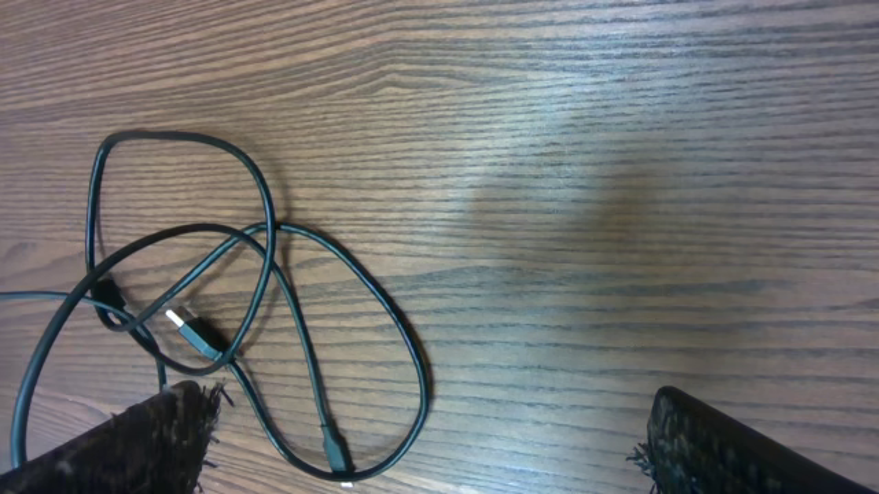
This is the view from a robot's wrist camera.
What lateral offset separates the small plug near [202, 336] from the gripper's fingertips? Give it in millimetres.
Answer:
Best guess: 139 mm left.
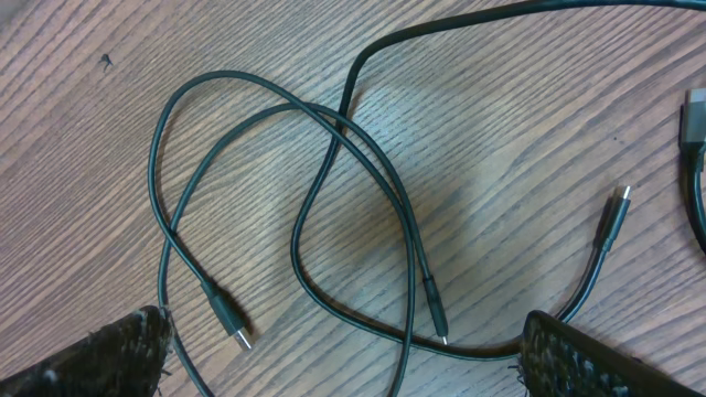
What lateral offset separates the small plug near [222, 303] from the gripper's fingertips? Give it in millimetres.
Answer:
Best guess: 78 mm left.
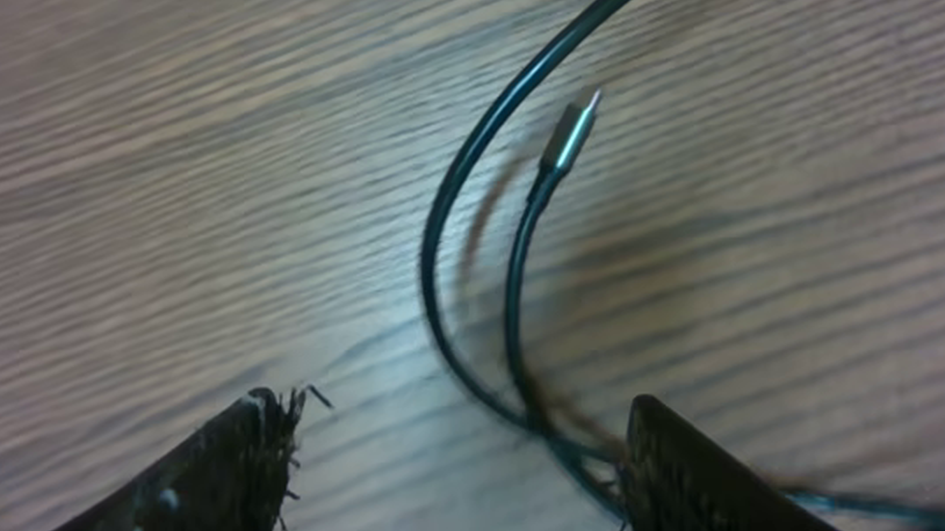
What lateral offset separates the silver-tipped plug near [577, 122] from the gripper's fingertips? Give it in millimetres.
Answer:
Best guess: 36 mm right.
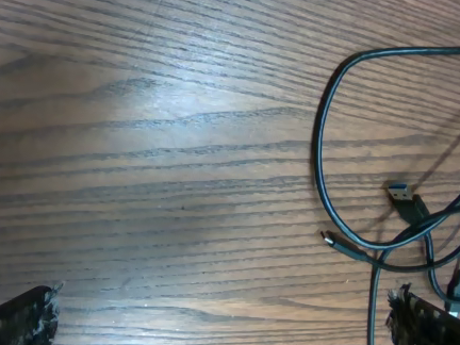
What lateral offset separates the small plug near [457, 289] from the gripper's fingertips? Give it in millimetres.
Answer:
Best guess: 177 mm right.
